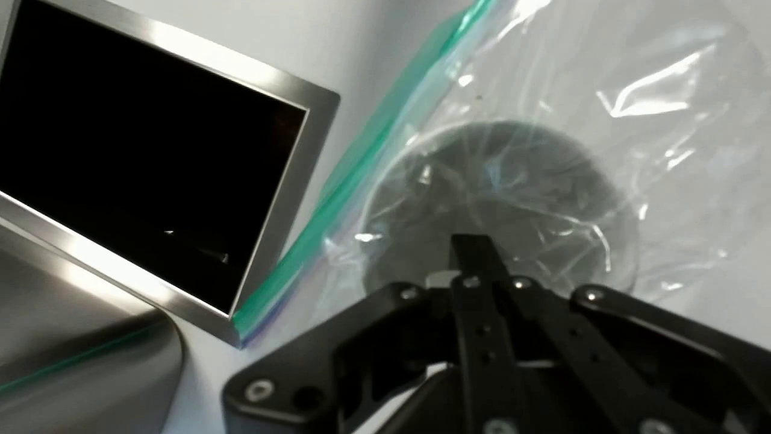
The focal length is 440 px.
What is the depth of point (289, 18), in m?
0.286
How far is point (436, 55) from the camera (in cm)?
26.5
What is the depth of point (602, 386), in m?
0.080
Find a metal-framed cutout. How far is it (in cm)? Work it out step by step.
Position in the image: (164, 133)
Opposite edges: (85, 266), (180, 30)
Apparent span = √((180 − 85)² + (266 − 30)²) = 254 px
Physical span ≈ 18.6 cm
Depth = focal length × physical span / apparent span = 440 × 18.6 / 254 = 32.2 cm
